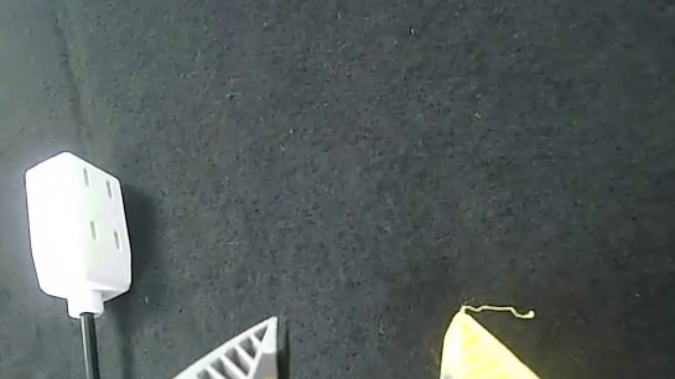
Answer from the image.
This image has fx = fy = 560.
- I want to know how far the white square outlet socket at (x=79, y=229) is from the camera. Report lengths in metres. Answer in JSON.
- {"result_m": 0.194}
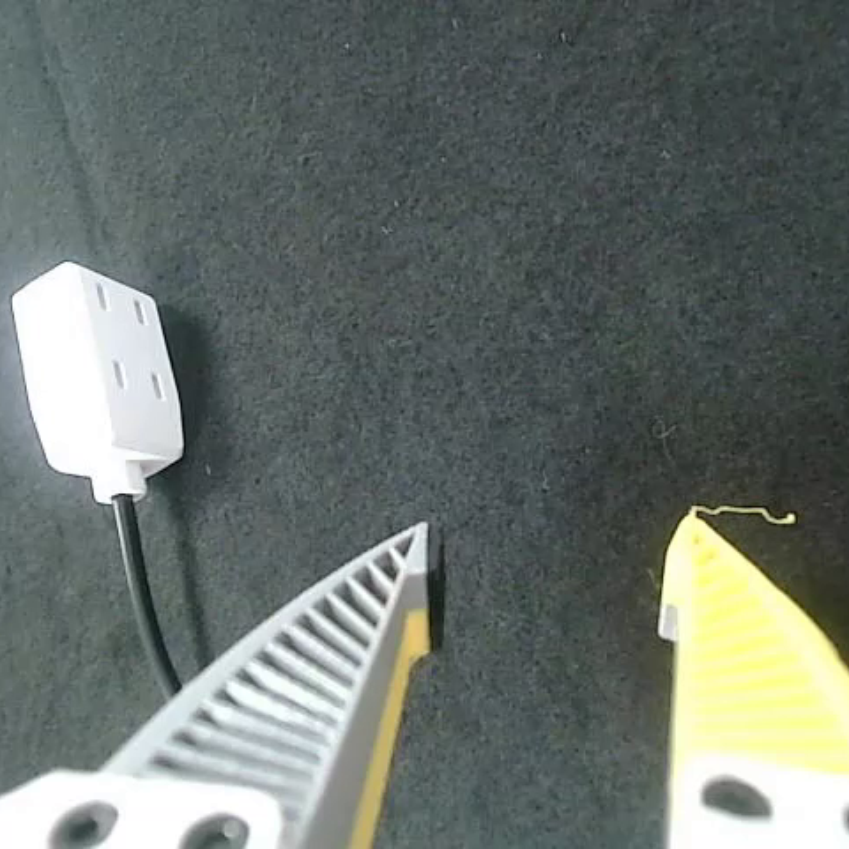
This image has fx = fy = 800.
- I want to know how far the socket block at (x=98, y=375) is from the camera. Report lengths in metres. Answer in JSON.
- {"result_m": 0.188}
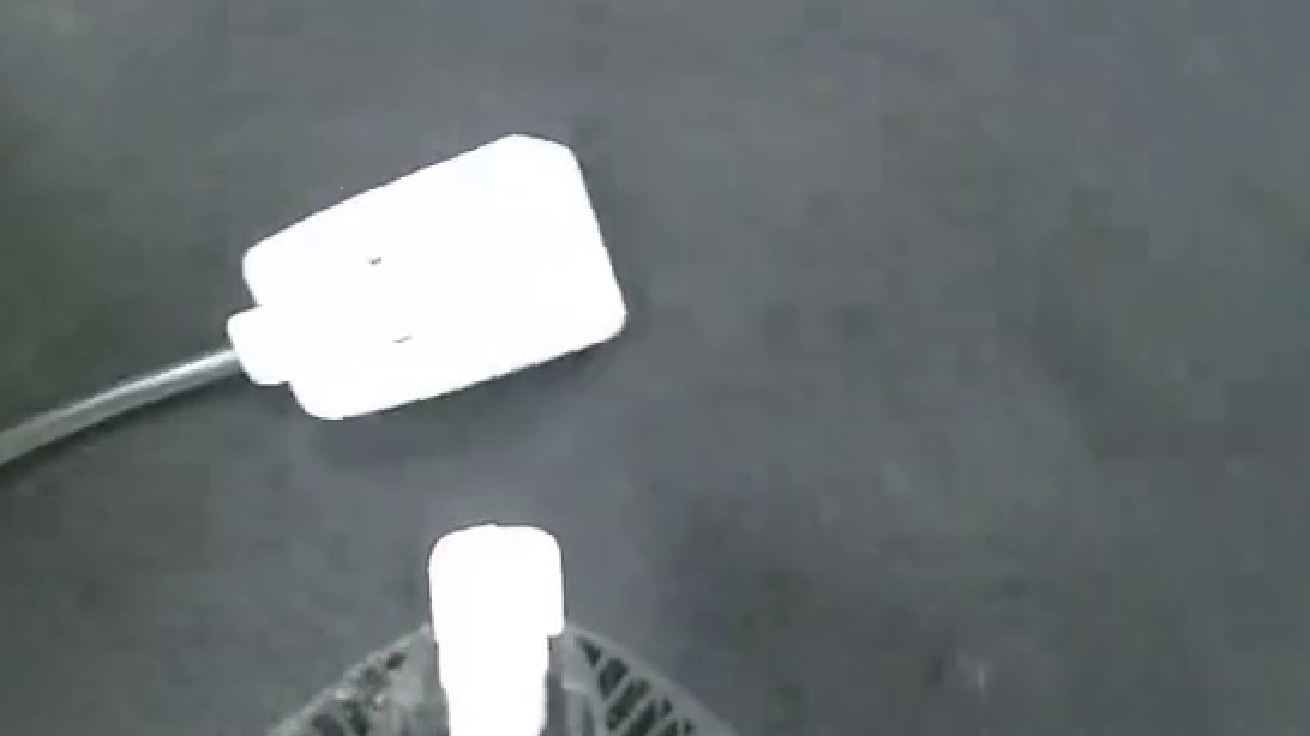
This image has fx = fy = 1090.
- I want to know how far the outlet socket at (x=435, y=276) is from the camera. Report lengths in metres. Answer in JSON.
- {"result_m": 0.166}
